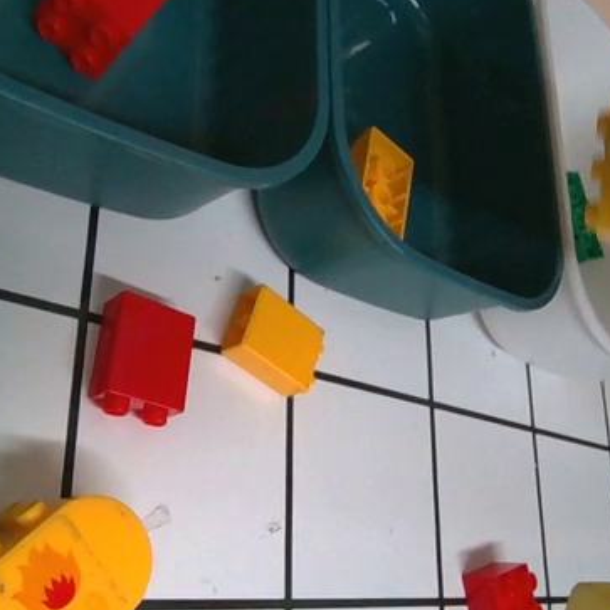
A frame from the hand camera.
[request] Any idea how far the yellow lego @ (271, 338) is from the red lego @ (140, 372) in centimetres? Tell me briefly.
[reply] ~6.5 centimeters
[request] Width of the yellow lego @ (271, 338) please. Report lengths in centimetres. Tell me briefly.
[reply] 4.2 centimeters or so.
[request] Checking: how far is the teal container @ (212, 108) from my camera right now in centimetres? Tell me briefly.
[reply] 28.7 centimeters.
